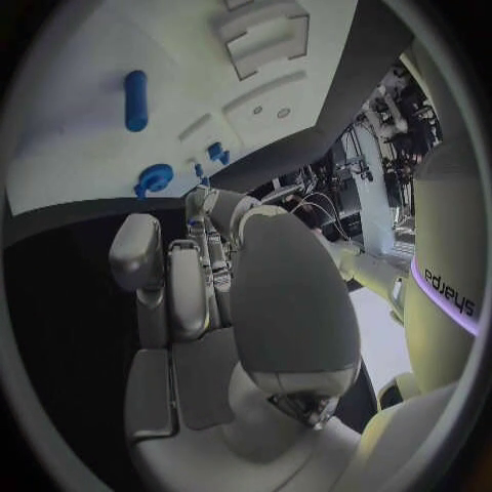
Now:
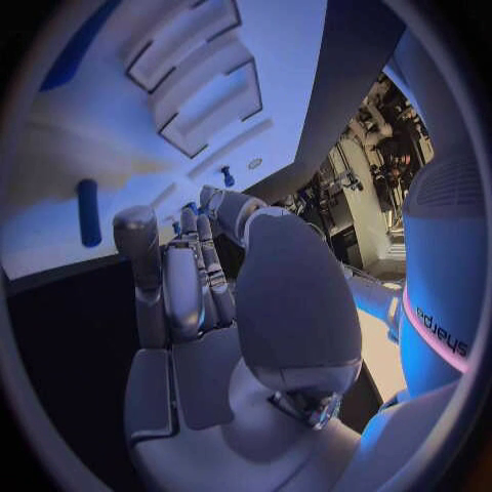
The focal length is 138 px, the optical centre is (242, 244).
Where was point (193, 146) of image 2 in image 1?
[245, 68]
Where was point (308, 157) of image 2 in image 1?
[327, 124]
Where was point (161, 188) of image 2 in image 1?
[197, 114]
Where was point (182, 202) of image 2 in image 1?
[209, 142]
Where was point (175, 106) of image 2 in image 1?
[246, 27]
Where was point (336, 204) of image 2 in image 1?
[345, 189]
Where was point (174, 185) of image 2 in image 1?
[208, 116]
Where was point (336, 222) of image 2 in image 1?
[344, 207]
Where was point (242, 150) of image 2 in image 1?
[276, 94]
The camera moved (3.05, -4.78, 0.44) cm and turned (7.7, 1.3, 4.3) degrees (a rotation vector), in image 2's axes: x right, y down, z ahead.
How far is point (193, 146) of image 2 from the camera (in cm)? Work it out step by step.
Same point in image 1: (245, 68)
Lens distortion: too large to triangulate
Depth ≈ 9.3 cm
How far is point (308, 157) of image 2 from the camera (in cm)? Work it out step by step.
Same point in image 1: (327, 124)
Lens distortion: too large to triangulate
Depth ≈ 28.6 cm
